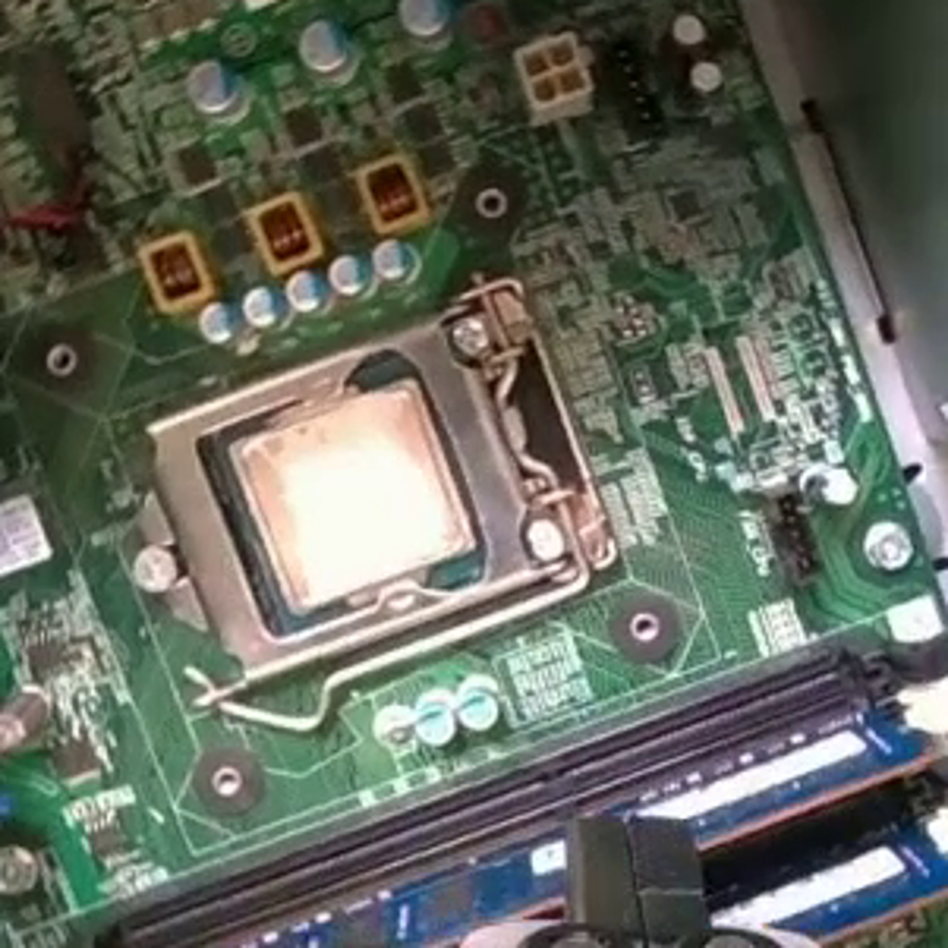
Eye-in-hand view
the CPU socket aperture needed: 2.7 inches
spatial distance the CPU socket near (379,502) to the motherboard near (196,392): 1.4 inches
